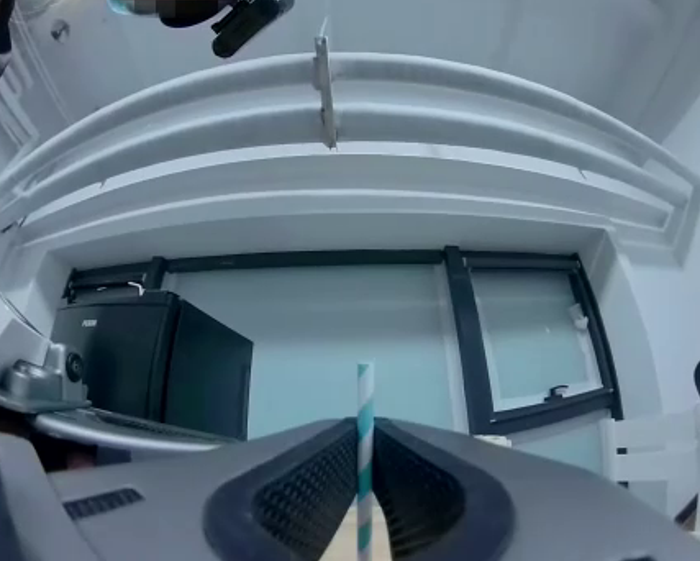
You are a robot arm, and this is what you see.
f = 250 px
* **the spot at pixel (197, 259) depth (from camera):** 130 cm
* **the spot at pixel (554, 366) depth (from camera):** 100 cm
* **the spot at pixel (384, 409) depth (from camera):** 98 cm
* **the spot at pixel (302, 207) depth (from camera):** 106 cm
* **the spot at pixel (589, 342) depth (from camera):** 102 cm
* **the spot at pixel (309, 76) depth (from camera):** 71 cm
